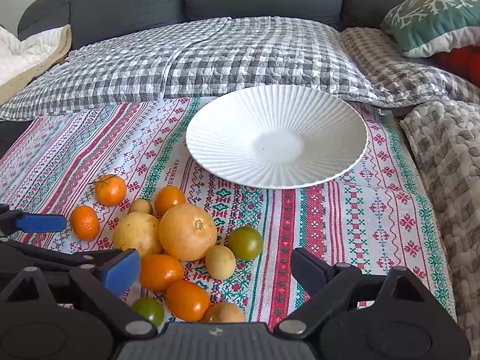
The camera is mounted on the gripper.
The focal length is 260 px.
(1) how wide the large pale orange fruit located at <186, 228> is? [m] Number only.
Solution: 0.049
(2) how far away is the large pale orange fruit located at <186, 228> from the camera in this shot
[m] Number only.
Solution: 0.212
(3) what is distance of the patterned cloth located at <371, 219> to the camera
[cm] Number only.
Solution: 22.0
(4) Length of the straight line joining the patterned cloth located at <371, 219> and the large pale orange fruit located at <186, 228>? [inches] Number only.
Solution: 6.9
